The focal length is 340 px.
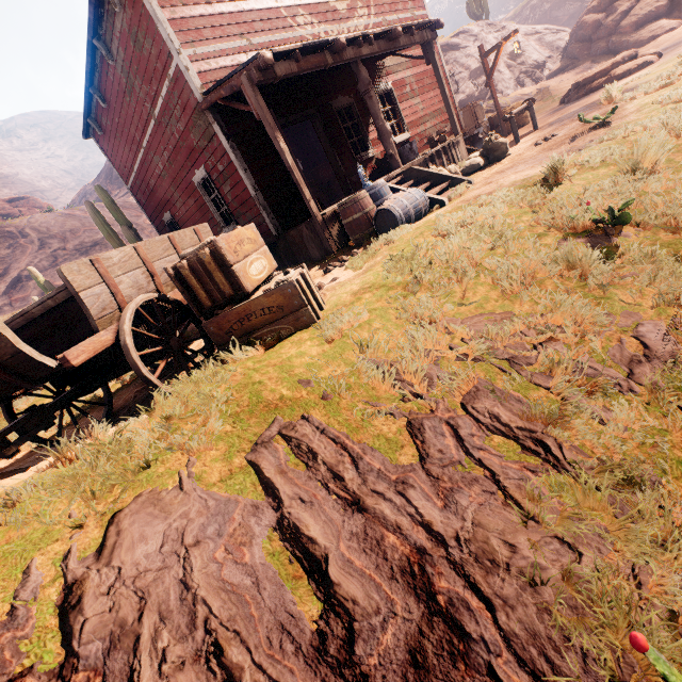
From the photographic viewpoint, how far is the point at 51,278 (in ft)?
92.6

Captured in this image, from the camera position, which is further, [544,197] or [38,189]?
[38,189]

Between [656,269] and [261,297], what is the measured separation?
338 cm

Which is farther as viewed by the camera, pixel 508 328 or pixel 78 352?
pixel 78 352

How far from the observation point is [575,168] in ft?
16.2

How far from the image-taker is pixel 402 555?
1597mm

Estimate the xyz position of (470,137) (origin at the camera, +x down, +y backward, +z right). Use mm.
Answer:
(-7916, -13297, 5049)

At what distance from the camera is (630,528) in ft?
5.32

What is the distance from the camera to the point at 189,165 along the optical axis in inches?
368

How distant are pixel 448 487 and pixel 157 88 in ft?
35.0

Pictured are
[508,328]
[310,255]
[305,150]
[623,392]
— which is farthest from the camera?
[305,150]

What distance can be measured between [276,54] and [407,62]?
24.9 feet

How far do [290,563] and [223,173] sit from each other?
9119mm

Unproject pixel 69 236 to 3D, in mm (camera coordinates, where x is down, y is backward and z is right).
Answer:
(-9374, -30453, -24220)

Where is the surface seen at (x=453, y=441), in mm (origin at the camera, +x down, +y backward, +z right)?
(606, -2053, 677)

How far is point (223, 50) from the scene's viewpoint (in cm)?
764

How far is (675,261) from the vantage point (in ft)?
8.87

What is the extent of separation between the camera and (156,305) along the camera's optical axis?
353 cm

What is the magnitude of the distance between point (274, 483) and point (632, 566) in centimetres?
173

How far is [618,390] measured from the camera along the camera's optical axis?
217 centimetres

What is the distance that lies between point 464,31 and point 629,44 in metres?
12.5

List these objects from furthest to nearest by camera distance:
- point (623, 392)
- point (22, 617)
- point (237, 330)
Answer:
point (237, 330) > point (623, 392) > point (22, 617)

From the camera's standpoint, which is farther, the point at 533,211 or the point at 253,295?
the point at 533,211
